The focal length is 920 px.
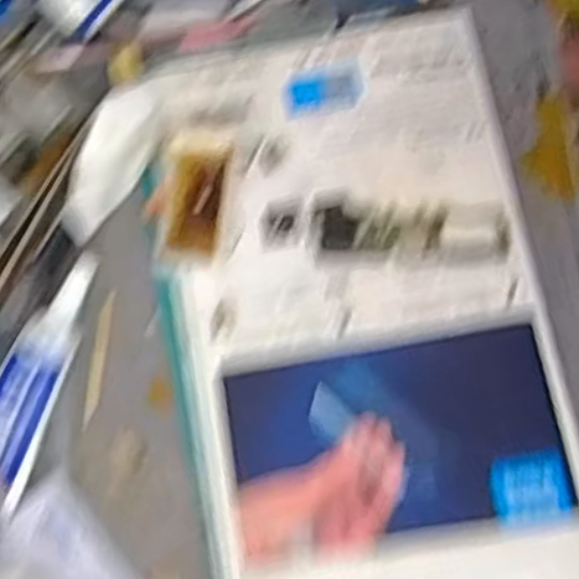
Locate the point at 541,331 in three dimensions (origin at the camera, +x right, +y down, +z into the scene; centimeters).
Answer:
(8.2, 1.3, 30.4)

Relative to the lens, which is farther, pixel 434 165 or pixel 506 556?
pixel 434 165

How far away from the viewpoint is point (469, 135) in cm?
31.9

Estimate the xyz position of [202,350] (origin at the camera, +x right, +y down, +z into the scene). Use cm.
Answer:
(-2.9, 2.0, 30.4)

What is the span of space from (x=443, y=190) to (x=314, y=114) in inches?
2.08

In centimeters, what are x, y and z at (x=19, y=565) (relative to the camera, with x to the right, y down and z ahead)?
(-8.7, 8.9, 29.6)

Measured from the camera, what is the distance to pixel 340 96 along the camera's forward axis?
1.077 feet

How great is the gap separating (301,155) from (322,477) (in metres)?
0.110

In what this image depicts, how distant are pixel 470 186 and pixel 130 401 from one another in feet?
0.453

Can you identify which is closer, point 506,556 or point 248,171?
point 506,556

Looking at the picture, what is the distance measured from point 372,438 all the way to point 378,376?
2.0cm

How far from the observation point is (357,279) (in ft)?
1.013

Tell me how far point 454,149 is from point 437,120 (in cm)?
1.2

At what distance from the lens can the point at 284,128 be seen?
323mm

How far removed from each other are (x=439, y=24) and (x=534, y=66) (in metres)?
0.039

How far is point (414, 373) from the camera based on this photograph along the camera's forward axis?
0.989 feet

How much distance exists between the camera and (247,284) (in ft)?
1.018

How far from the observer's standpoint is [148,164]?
33.0 cm

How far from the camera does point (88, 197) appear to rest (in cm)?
32.6

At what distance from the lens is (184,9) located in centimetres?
34.9

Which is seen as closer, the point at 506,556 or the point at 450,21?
the point at 506,556
